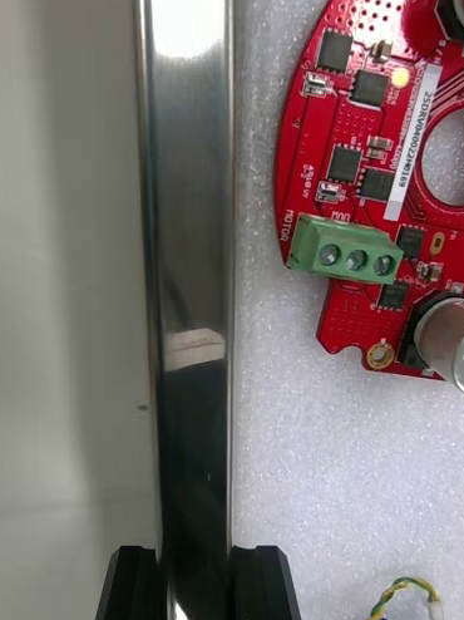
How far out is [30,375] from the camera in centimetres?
10.7

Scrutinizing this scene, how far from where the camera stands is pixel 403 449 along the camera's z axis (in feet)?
0.471

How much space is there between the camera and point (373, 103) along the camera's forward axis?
10.5 centimetres

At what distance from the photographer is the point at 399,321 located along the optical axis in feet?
0.402

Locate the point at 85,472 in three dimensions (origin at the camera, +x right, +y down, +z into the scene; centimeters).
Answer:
(-3.6, 4.0, 11.8)

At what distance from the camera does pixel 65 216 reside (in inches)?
3.92

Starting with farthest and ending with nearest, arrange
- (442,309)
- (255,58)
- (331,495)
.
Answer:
1. (331,495)
2. (442,309)
3. (255,58)

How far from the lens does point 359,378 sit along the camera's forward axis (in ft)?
0.430

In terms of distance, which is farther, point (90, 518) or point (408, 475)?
point (408, 475)

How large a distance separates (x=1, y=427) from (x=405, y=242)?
10.2 centimetres

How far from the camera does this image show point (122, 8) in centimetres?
9.1

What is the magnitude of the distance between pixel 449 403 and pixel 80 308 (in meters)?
0.105

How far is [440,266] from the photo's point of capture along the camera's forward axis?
0.397 ft

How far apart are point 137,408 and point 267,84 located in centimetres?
7.7

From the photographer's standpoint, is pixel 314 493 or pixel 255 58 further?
pixel 314 493

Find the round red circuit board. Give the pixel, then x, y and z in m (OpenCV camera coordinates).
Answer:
(414, 170), at (0.040, -0.031, 0.112)

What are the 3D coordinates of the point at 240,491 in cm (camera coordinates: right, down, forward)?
(0.2, 4.9, 13.3)

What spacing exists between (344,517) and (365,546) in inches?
0.61
